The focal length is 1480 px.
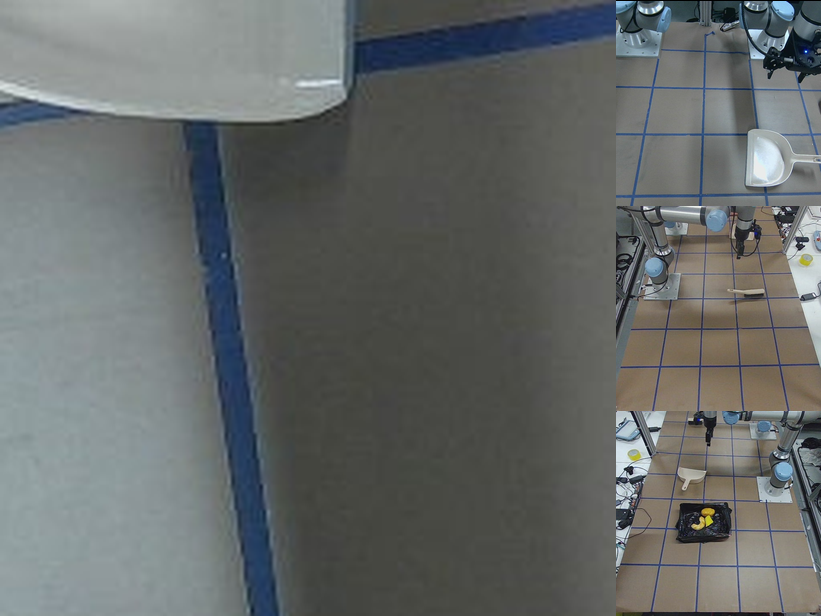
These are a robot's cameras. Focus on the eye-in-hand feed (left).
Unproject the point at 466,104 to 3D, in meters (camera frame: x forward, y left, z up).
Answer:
(0.468, -0.048, 0.063)

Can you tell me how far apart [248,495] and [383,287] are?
79 millimetres

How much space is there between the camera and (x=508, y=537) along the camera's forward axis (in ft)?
1.59

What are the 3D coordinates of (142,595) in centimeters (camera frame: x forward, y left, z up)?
(47.7, 5.4, -9.3)

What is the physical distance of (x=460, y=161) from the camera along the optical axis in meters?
0.47

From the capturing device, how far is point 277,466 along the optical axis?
0.48m

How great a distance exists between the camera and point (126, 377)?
46.9cm

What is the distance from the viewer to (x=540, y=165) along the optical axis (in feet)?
1.55

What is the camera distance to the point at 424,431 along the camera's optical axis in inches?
18.85

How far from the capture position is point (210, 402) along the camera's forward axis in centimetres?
47.2

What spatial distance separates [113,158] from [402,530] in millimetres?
151

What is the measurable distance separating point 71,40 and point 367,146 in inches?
3.84

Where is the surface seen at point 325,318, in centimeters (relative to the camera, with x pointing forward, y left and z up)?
(47.2, -0.5, -0.4)

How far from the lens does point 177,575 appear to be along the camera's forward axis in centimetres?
47.8

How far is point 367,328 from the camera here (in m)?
0.47

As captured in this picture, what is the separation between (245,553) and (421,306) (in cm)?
9.7

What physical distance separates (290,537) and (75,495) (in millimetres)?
71
